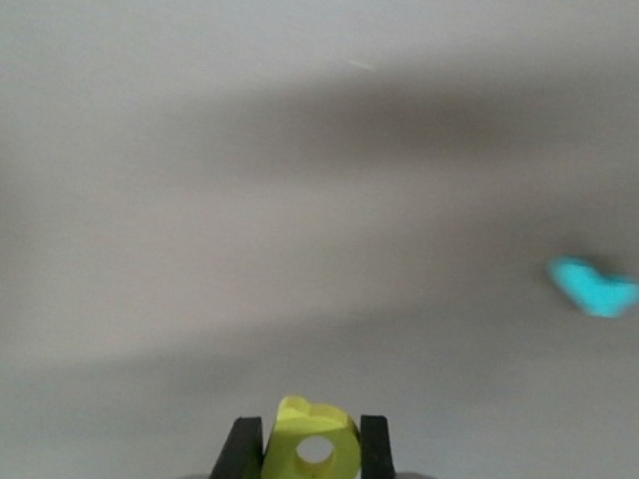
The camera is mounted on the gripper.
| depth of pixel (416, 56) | 7 inches |
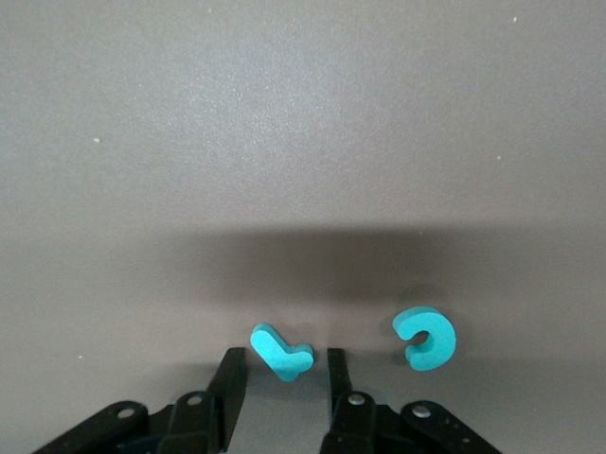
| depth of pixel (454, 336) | 6 inches |
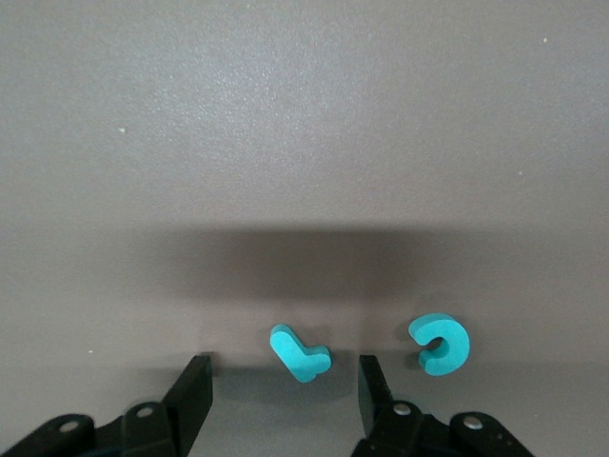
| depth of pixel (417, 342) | 6 inches |
